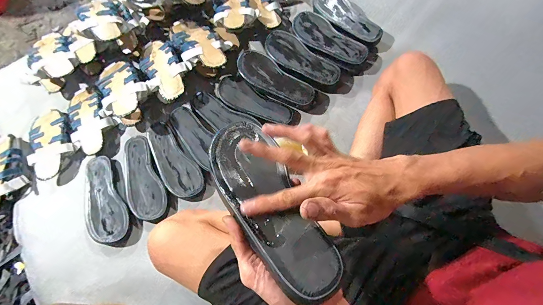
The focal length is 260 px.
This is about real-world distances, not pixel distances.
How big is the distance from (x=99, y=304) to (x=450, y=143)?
32.35 inches

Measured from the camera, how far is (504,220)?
0.59 metres

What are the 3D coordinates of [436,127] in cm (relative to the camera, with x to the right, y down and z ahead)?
(34.0, -5.1, 52.7)

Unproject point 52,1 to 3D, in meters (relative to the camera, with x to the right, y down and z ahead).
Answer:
(-0.770, -0.530, 0.898)

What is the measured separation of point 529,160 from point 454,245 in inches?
5.89

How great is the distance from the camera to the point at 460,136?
1.675 ft

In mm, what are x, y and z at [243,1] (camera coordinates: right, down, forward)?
(-81, -444, 752)

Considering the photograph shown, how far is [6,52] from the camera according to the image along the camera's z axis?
84.4 cm

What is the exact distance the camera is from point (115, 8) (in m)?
0.77

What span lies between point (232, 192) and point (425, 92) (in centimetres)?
44.7

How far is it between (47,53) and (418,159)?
0.97 m

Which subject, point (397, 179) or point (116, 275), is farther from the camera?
point (116, 275)

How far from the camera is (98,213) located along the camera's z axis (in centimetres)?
61.3

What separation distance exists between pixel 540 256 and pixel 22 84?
122.7 cm

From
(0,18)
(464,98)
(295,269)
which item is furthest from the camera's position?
(0,18)

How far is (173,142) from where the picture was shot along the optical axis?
0.68m

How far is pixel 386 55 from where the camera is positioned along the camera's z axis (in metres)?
0.74

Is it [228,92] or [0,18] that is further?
[0,18]

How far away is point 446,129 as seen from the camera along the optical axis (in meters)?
0.52

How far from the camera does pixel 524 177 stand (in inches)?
12.34

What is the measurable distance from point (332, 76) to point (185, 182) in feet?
1.57

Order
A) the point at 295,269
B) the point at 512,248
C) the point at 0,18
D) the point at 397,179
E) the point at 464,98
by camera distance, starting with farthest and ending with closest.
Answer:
the point at 0,18
the point at 464,98
the point at 512,248
the point at 397,179
the point at 295,269

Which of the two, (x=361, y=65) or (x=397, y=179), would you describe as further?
(x=361, y=65)
